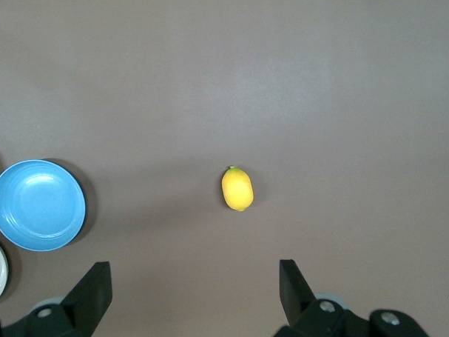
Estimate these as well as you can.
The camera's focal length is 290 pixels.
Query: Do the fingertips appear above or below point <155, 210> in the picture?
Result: Below.
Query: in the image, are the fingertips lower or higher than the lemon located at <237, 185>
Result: Lower.
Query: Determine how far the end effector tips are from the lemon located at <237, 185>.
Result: Approximately 387 mm.
